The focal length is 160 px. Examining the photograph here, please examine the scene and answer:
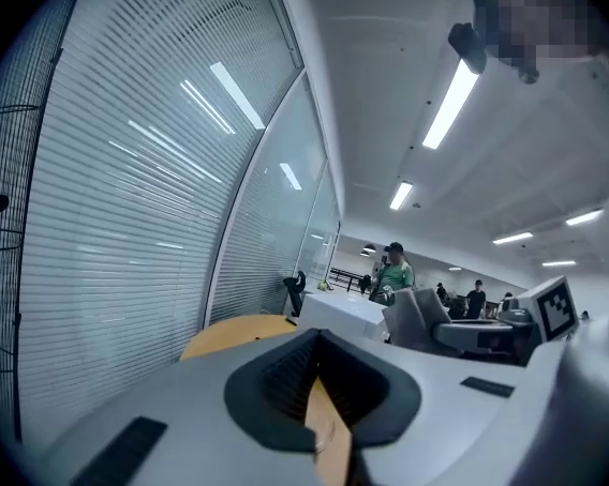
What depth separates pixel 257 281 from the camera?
110.6 centimetres

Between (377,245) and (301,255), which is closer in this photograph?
(301,255)

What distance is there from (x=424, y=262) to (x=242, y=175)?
5.373 meters

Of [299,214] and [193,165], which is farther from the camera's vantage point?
[299,214]

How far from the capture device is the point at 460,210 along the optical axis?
3.005 meters

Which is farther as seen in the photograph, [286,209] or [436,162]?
[436,162]

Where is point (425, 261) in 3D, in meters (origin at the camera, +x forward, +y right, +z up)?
(4.223, 3.709, -0.542)

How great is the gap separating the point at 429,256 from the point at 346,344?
4.868 meters

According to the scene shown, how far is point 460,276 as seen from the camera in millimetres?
3820

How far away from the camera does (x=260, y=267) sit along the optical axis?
1.088 m

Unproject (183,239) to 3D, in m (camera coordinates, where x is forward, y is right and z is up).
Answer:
(0.534, -0.451, 0.019)

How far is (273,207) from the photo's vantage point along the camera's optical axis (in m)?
1.073

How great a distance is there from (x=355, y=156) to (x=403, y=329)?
3190 mm

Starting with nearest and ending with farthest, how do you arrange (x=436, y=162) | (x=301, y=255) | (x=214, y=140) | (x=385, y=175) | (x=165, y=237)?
1. (x=165, y=237)
2. (x=214, y=140)
3. (x=301, y=255)
4. (x=436, y=162)
5. (x=385, y=175)

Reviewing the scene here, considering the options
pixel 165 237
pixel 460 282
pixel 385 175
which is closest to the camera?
pixel 165 237

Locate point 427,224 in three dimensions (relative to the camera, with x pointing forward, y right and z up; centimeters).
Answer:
(373.5, 332.9, 55.6)

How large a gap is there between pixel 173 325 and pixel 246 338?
1.030ft

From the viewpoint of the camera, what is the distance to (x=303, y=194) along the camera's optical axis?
57.69 inches

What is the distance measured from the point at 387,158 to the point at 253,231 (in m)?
2.841

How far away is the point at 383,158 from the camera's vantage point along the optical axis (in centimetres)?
260.5

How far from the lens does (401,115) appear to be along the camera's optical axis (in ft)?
5.478

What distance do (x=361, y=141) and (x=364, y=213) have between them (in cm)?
214.9

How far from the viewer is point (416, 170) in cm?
260.2
